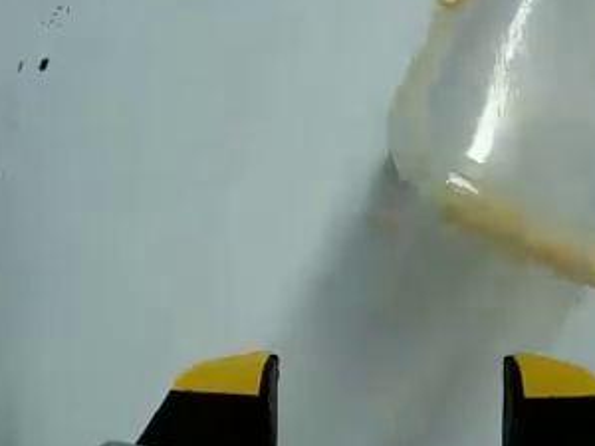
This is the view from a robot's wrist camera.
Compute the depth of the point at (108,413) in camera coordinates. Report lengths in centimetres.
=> Approx. 23.2 centimetres
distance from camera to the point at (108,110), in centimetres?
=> Approx. 24.1 centimetres
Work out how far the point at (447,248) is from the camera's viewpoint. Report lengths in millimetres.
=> Approx. 177 millimetres
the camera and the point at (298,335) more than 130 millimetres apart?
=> Yes
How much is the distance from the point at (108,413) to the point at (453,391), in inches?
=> Approx. 8.2 inches
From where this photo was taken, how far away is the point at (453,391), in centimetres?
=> Approx. 17.3 centimetres
